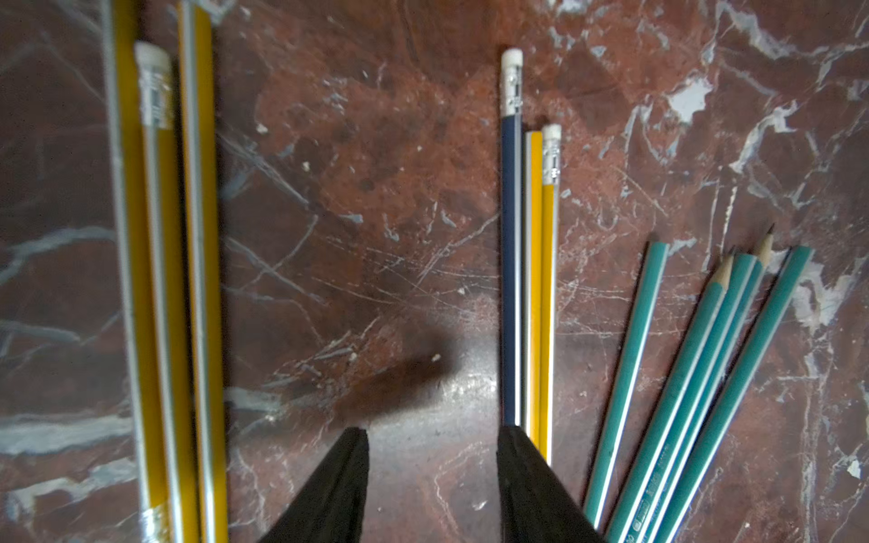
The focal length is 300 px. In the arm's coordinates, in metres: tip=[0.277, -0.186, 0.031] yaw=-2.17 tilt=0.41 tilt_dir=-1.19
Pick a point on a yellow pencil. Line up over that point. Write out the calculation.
Yellow pencil: at (553, 129)
Going straight down, the gripper lands at: (419, 404)
Gap right in the picture ~ 0.047 m
Gap up in the picture ~ 0.094 m
Picture right, in the arm's axes = (cos(yaw), sin(yaw)) = (cos(-2.17), sin(-2.17)) = (-0.564, -0.826)
Picture up, in the arm's axes = (-sin(yaw), cos(yaw)) = (0.826, -0.564)
Move = gap right * picture right + gap up * picture up = 0.047 * (-0.564, -0.826) + 0.094 * (0.826, -0.564) = (0.051, -0.092) m
Goal = tip + move = (0.277, -0.186) + (0.051, -0.092) = (0.328, -0.278) m
Length of the move = sqrt(0.051**2 + (-0.092)**2) = 0.105 m
Lined up before the move (within 0.02 m)? 0.105 >= 0.02, so no
